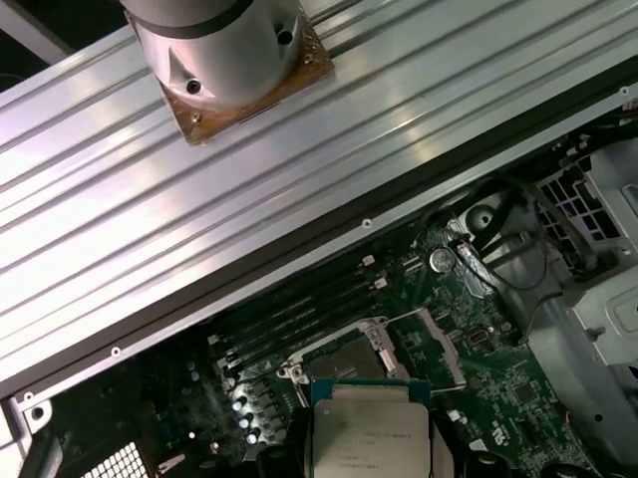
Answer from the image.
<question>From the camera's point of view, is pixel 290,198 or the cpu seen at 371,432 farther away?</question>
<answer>pixel 290,198</answer>
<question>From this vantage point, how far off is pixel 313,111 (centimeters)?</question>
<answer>29.5cm</answer>
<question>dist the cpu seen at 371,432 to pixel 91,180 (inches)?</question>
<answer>10.2in</answer>
